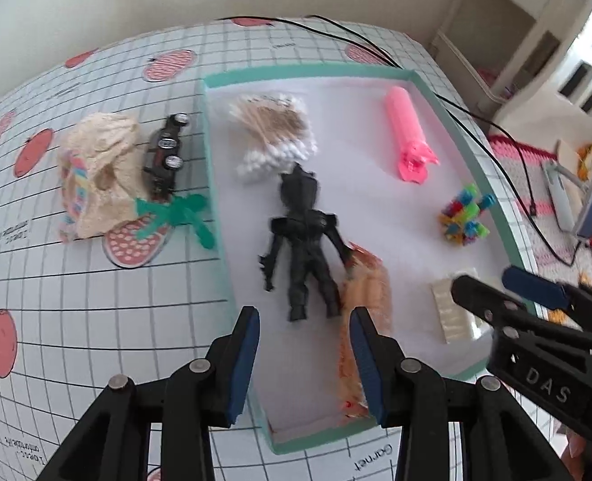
The estimated depth of the surface at (209, 274) from the camera is 18 cm.
Seen from the camera, the surface at (207, 265) lies at a depth of 18 cm.
Between the surface at (289, 266) and the surface at (385, 109), the one closer to the camera is the surface at (289, 266).
From where the picture was taken, the surface at (218, 167) is about 20 cm away.
The surface at (126, 238) sits 18 cm from the camera.
